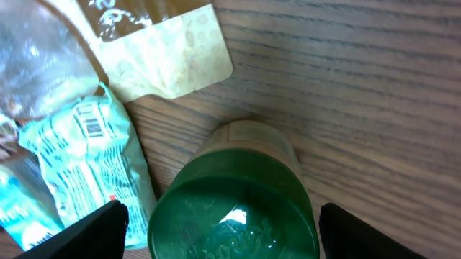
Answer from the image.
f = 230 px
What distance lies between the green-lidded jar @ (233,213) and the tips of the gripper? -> 1.8 cm
